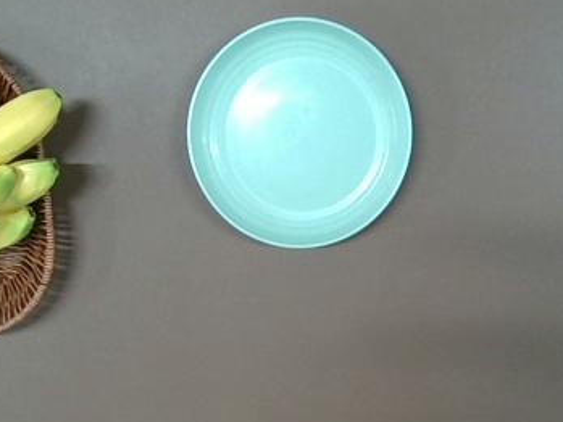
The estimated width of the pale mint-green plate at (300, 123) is 19.6 centimetres.
